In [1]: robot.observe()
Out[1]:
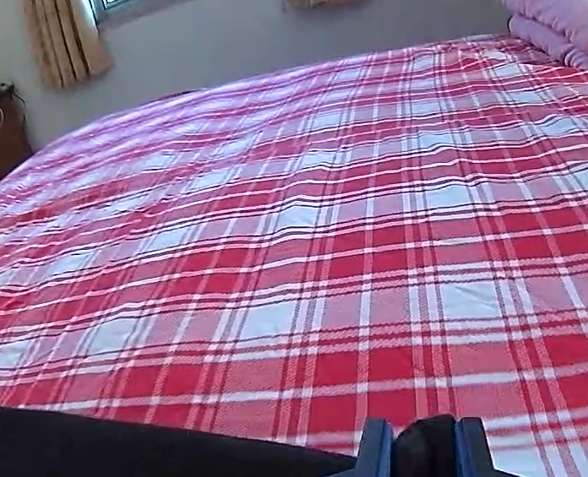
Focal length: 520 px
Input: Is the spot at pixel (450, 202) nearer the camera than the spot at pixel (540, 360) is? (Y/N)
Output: N.
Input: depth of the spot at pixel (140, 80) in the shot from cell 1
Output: 2361 millimeters.
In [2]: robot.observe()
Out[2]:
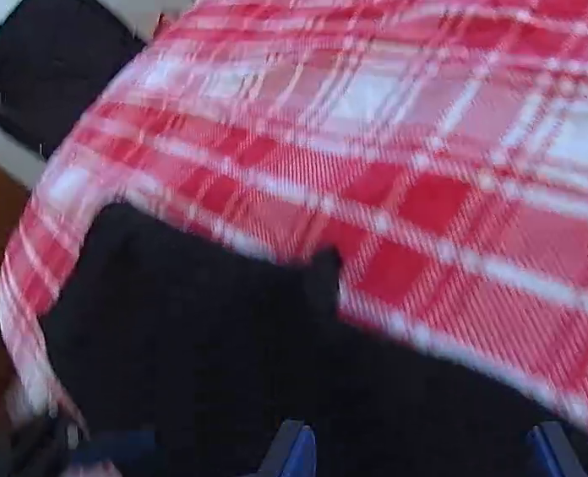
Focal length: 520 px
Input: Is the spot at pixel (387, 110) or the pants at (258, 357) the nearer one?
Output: The pants at (258, 357).
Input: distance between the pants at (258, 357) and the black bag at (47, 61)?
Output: 1995 millimeters.
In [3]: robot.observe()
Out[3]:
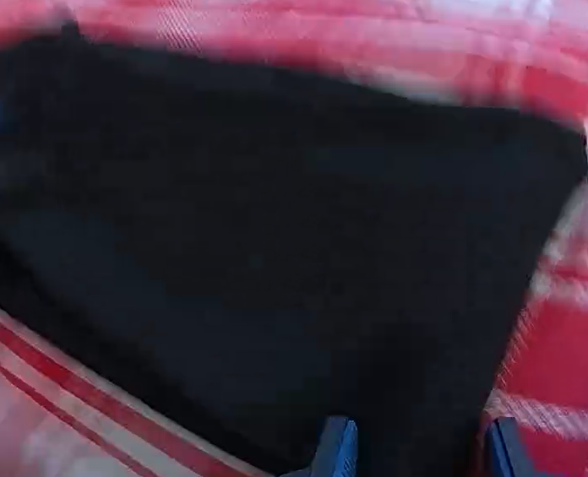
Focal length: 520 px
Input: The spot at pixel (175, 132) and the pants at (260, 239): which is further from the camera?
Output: The spot at pixel (175, 132).
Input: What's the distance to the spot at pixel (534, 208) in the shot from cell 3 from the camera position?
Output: 143 millimeters.
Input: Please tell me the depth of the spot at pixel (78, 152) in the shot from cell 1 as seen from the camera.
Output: 1258 millimeters.
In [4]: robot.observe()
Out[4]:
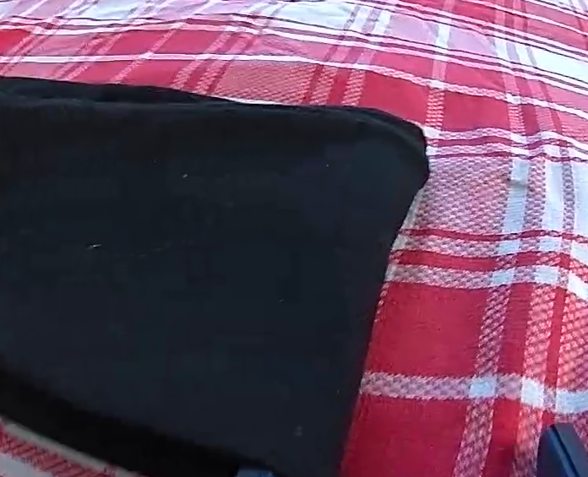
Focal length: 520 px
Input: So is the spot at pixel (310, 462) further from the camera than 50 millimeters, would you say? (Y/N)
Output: Y.
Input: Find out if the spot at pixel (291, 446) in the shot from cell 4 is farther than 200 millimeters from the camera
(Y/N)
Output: N.
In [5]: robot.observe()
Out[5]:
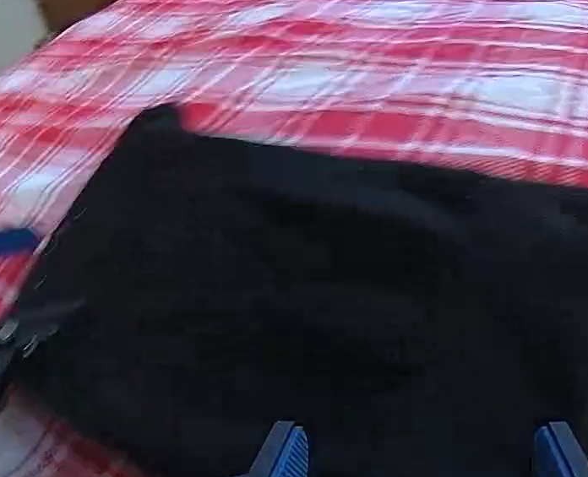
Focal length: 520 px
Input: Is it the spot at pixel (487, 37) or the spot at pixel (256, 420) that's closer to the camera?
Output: The spot at pixel (256, 420).
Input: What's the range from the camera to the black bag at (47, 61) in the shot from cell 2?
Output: 1807 millimeters.
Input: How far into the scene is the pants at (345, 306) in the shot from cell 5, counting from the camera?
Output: 170 millimeters.
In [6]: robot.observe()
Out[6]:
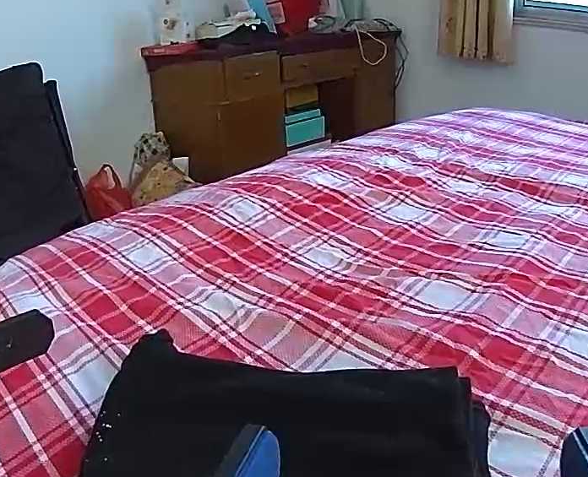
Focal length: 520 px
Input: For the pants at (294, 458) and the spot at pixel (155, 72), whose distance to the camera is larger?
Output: The spot at pixel (155, 72).
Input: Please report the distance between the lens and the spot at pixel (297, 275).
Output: 603 millimeters.
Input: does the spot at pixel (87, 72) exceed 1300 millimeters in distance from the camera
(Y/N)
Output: Y.
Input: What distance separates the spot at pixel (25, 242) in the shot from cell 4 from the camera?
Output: 175 millimeters.
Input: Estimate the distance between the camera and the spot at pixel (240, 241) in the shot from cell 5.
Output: 213 millimeters.
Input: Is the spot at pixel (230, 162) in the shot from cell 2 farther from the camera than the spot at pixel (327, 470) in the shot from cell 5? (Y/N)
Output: Y.
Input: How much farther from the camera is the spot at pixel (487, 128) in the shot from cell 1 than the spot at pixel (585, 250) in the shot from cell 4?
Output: 511 millimeters.
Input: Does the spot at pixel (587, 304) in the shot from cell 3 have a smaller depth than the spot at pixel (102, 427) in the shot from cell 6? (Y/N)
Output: Y.
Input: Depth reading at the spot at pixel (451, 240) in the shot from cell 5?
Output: 167 millimeters.
